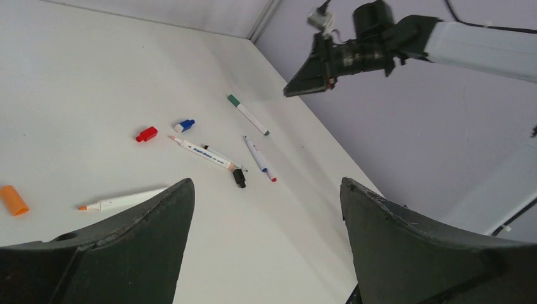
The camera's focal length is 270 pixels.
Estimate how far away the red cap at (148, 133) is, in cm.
40.5
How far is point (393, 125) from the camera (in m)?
0.736
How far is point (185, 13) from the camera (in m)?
0.693
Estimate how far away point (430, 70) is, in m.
0.664
